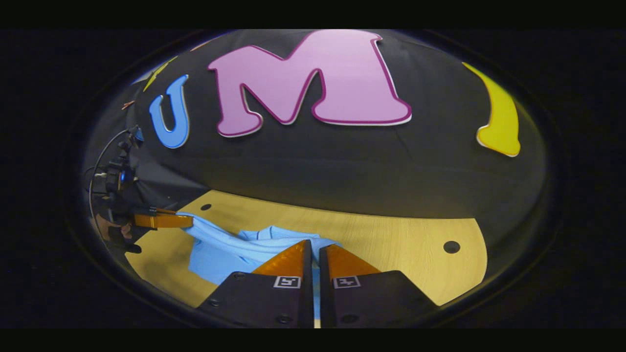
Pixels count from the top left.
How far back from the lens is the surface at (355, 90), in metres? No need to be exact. approximately 0.16m
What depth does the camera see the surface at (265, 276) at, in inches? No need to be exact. approximately 3in
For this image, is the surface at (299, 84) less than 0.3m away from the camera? yep
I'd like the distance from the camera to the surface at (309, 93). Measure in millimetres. approximately 180mm
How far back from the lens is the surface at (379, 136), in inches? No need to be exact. approximately 9in
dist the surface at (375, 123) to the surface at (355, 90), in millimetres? approximately 70mm
